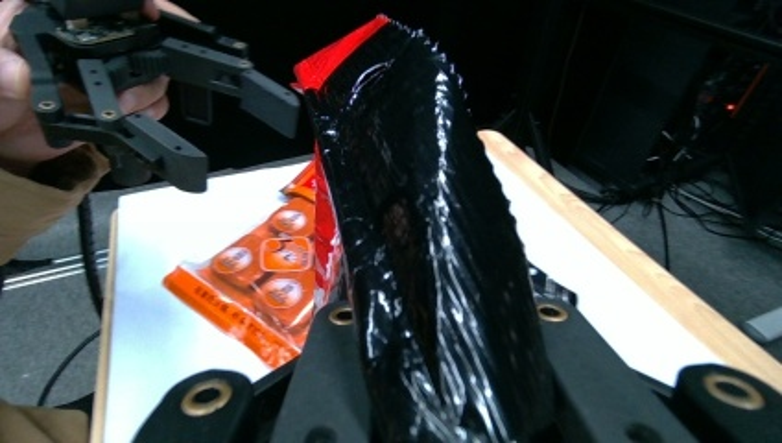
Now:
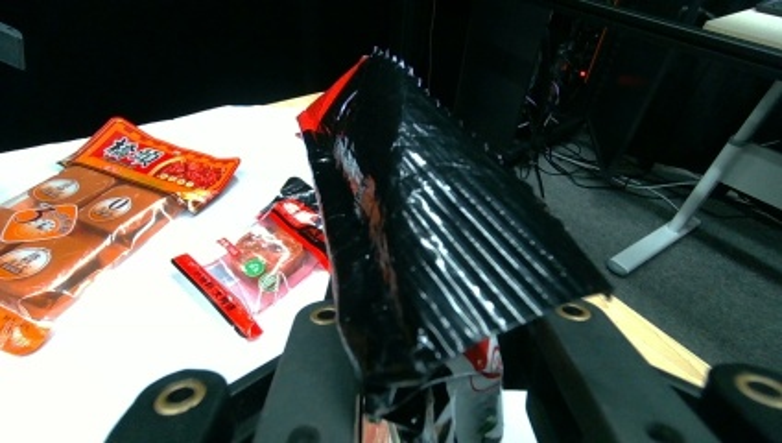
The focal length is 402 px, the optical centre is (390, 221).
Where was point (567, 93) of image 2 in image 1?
[706, 127]
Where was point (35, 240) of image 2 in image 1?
[286, 271]
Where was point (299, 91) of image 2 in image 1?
hidden
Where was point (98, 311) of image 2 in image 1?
hidden
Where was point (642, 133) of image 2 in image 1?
out of view
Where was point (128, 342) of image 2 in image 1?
hidden
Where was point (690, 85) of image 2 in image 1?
out of view
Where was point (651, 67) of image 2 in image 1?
out of view
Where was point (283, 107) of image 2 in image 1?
hidden
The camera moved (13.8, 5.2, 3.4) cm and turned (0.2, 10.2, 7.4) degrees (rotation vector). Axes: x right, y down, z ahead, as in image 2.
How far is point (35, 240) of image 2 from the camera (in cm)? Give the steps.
In image 1: (286, 271)
Lens distortion: small
Without the rotation = (286, 271) rotated by (-0.2, -10.2, -7.4) degrees = (213, 294)
Parallax in x = 213 - 35 = 178 px
Pixels from centre = 213 - 390 = -177 px
Depth = (focal length * move right - pixels from centre * move ahead) / parallax = (402 * 13.8 - (-177) * 3.4) / 178 = (5547.6 - (-601.8)) / 178 = 6149.4 / 178 = 34.5 cm
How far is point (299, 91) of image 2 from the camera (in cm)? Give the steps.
In image 1: hidden, so can't triangulate
Depth ~ 142.5 cm
